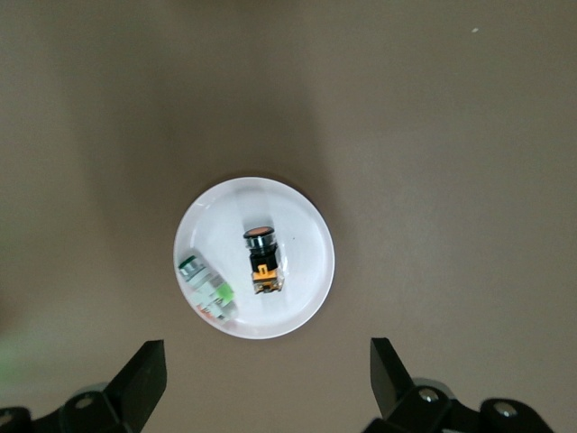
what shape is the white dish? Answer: It's round.
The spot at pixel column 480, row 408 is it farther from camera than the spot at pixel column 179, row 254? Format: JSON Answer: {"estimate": false}
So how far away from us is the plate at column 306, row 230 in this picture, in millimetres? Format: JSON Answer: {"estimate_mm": 394}
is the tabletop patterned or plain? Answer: It's a plain, smooth brownish-grey surface.
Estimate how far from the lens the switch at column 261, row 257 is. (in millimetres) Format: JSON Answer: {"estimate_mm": 372}
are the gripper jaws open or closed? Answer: They're open, with a wide gap between them.
